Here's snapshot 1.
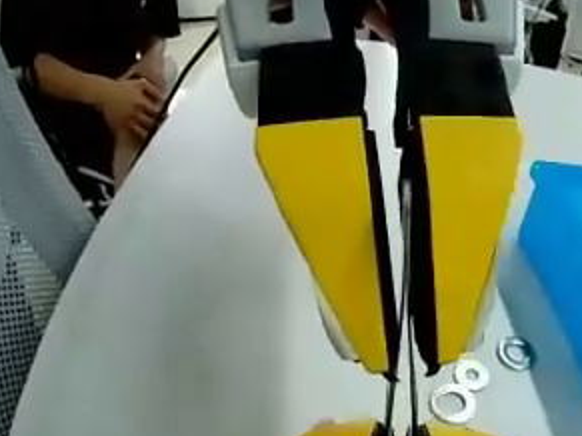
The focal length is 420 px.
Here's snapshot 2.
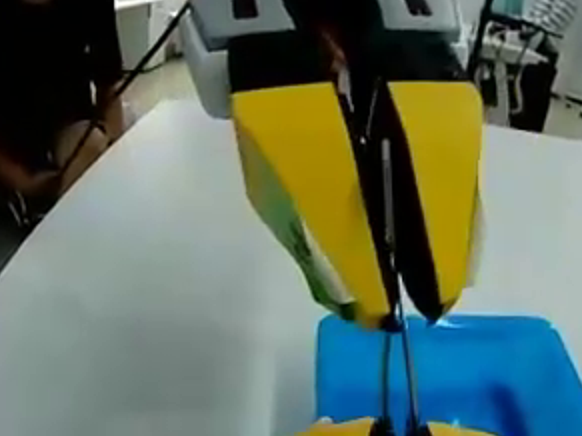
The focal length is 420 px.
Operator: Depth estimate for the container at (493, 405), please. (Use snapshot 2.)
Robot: 196 millimeters
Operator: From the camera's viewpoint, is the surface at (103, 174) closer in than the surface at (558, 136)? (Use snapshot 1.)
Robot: no
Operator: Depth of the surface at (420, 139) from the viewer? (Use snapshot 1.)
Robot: 75 millimeters
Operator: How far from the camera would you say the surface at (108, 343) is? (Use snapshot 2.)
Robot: 239 millimeters
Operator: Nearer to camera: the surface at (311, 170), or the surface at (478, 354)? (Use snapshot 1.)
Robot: the surface at (311, 170)
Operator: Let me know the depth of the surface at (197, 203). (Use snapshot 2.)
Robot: 378 millimeters
